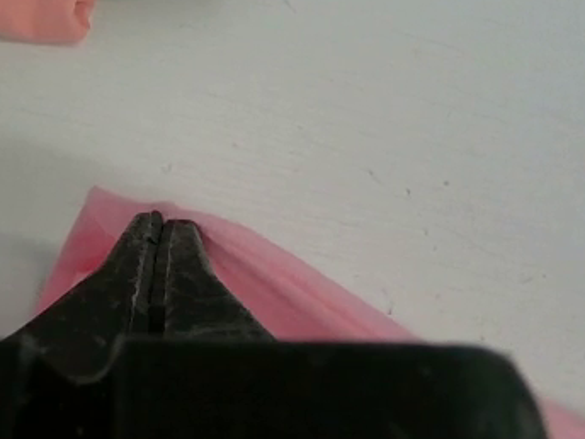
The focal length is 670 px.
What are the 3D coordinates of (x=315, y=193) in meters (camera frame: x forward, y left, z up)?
(0.294, -0.009, 0.012)

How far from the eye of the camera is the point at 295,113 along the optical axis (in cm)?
30.0

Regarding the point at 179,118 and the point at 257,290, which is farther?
the point at 179,118

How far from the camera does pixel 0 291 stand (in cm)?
23.8

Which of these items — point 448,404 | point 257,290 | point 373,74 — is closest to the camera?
point 448,404

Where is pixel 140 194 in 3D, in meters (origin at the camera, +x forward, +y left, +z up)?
(0.266, 0.062, 0.010)

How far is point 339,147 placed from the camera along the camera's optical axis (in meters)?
0.303

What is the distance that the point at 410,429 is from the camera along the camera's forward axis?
3.4cm

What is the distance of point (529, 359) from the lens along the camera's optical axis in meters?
0.309

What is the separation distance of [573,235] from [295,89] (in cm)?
14.8

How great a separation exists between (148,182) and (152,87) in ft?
0.141

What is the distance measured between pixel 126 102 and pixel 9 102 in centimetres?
4.8

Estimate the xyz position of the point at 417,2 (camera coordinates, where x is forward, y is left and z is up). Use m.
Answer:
(0.340, -0.062, 0.109)

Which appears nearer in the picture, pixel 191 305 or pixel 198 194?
pixel 191 305

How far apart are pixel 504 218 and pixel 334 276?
0.090 metres

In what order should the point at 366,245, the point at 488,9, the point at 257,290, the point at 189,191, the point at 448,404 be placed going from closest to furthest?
the point at 448,404
the point at 257,290
the point at 189,191
the point at 366,245
the point at 488,9

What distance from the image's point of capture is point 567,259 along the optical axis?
33.0 centimetres

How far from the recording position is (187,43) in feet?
0.951

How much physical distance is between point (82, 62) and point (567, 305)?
240 mm

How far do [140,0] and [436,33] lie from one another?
14.8 cm

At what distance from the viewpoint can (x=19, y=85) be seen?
0.258m

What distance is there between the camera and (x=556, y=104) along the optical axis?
0.353 m
